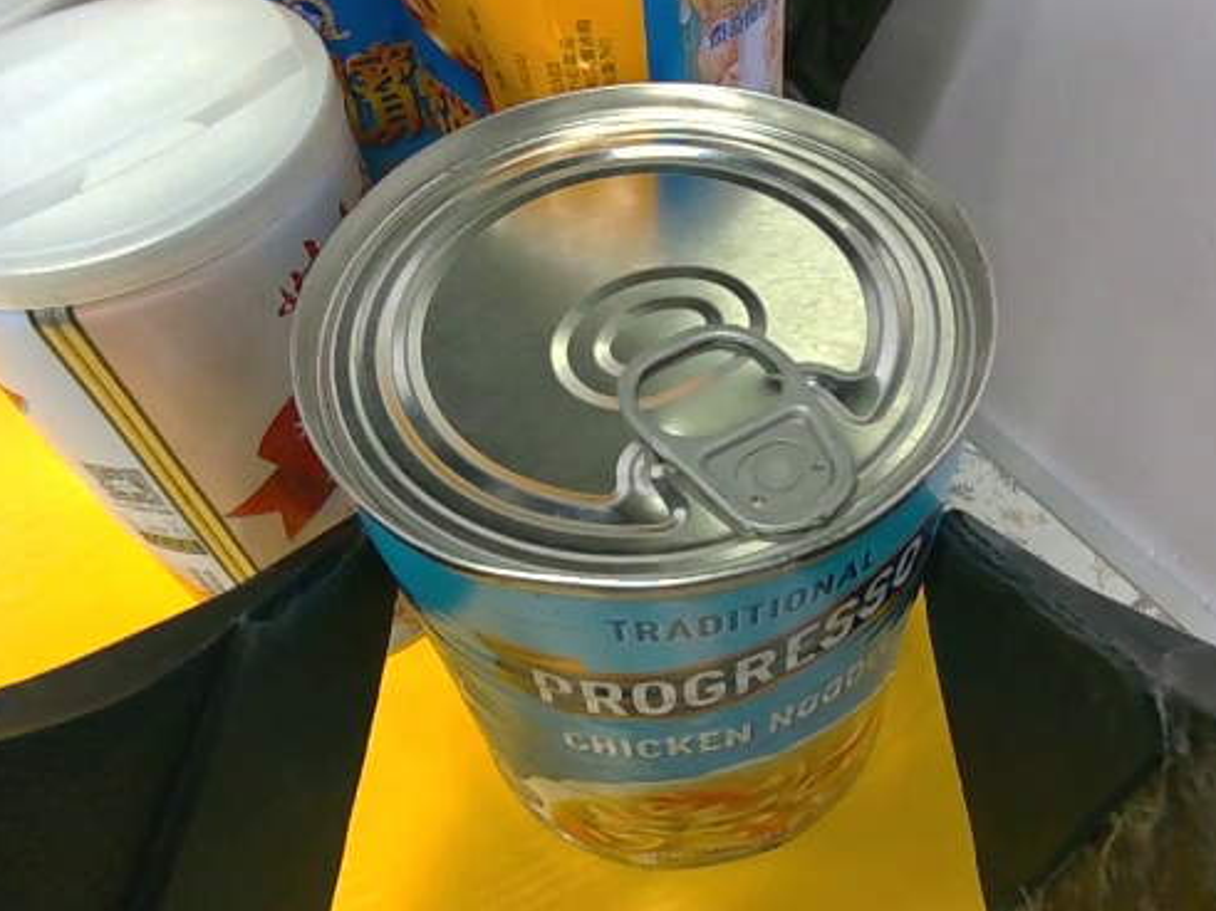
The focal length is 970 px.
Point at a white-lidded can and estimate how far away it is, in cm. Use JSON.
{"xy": [110, 191], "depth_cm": 12.5}
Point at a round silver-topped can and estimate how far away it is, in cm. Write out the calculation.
Pixel: (645, 347)
Edges: (417, 603), (986, 275)
Size in the image = √((986 − 417)² + (603 − 275)²) = 657 px
Physical size ≈ 7.7 cm
Depth = focal length × physical size ÷ size in the image = 970 × 7.7 ÷ 657 = 11.4 cm
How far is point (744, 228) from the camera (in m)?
0.124
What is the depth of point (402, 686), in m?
0.205
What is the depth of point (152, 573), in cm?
22.5
